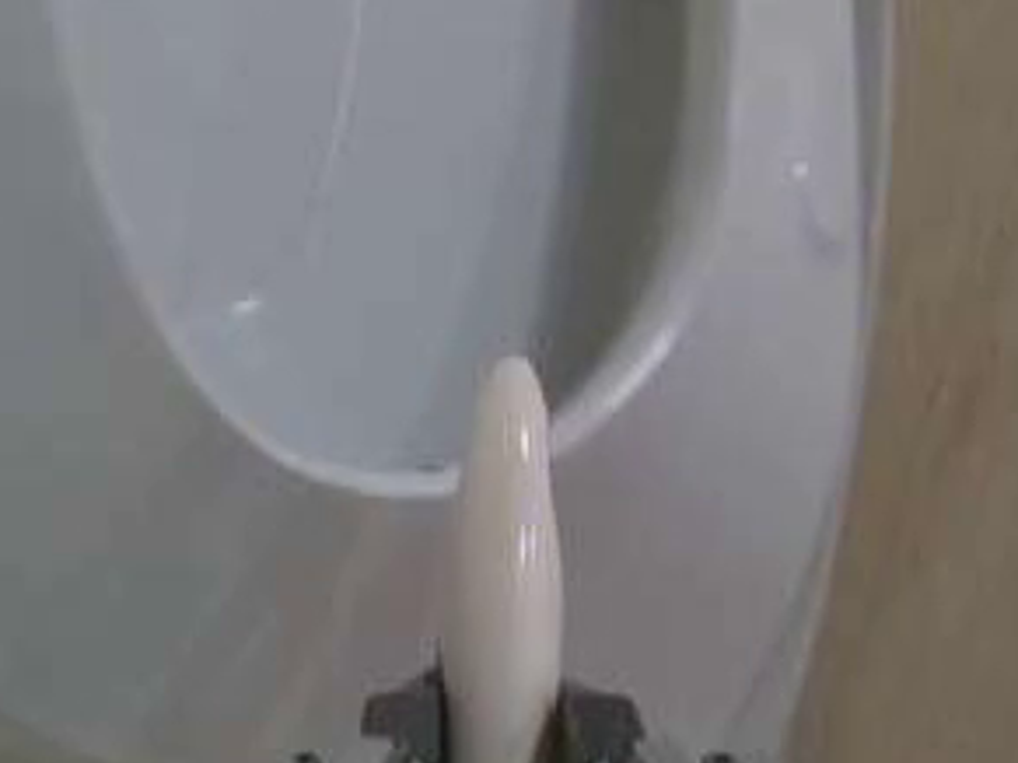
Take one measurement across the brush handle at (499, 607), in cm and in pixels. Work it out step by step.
Physical size: about 1.9 cm
Opposite edges: (446, 607), (564, 607)
Size in pixels = 564 - 446 = 118 px
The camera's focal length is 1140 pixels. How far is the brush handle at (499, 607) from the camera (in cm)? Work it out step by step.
Distance from the camera = focal length * physical size / size in pixels = 1140 * 1.9 / 118 = 18.4 cm
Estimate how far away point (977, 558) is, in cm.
59.6
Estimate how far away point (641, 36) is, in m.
0.354
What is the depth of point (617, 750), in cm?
16.9
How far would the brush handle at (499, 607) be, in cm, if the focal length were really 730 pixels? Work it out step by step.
Distance from the camera = focal length * physical size / size in pixels = 730 * 1.9 / 118 = 11.8 cm
